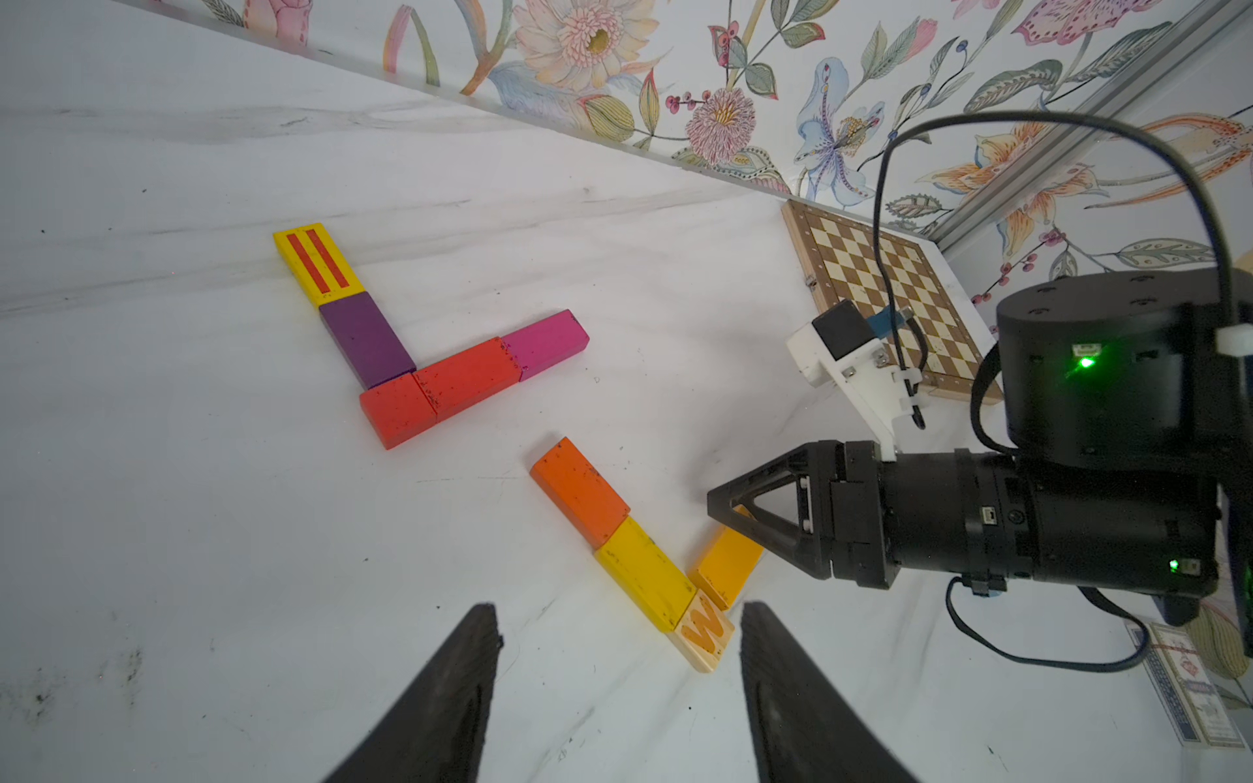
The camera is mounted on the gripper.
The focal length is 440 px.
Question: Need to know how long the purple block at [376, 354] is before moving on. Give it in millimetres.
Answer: 59

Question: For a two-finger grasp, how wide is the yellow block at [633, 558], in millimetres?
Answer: 31

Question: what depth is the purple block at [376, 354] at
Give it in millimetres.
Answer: 257

